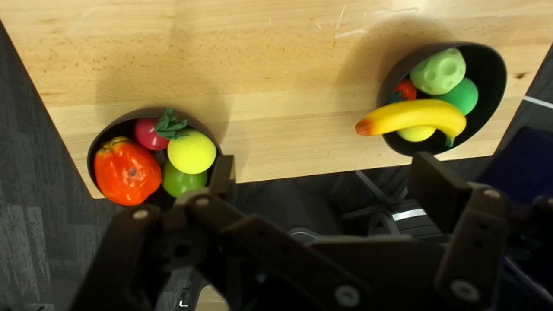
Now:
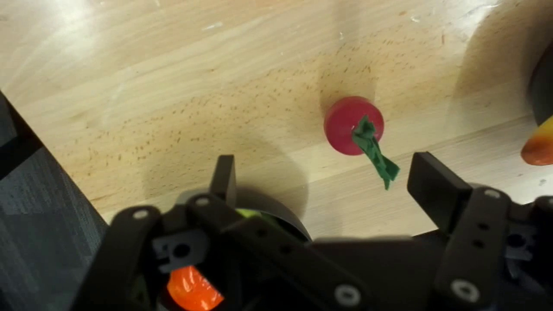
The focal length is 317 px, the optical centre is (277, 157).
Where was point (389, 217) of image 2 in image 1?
[277, 158]
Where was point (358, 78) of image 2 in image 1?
[275, 54]
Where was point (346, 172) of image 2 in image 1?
[254, 119]
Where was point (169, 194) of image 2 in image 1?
[112, 104]
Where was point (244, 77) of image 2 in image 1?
[194, 30]
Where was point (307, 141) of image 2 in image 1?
[231, 89]
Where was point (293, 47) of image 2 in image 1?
[234, 18]
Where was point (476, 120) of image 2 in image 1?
[344, 104]
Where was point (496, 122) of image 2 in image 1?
[356, 108]
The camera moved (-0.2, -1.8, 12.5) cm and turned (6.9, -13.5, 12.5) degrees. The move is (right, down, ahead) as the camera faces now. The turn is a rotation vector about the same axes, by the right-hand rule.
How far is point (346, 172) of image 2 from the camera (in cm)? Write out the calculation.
In image 1: (254, 119)
Lens distortion: small
With the camera's turn undone = (254, 119) rotated by (-6.9, 13.5, -12.5) degrees = (325, 155)
Disparity in x = 325 - 346 = -21 px
Pixels from centre = 325 - 277 = 48 px
Depth = (focal length * move right - pixels from centre * move ahead) / disparity = (317 * (-0.2) - 48 * 12.5) / (-21) = (-63.4 - 600) / (-21) = -663.4 / (-21) = 31.6 cm
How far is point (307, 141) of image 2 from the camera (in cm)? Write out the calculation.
In image 1: (231, 89)
Lens distortion: small
With the camera's turn undone = (231, 89) rotated by (-6.9, 13.5, -12.5) degrees = (297, 132)
Disparity in x = 297 - 307 = -10 px
Pixels from centre = 297 - 277 = 20 px
Depth = (focal length * move right - pixels from centre * move ahead) / disparity = (317 * (-0.2) - 20 * 12.5) / (-10) = (-63.4 - 250) / (-10) = -313.4 / (-10) = 31.3 cm
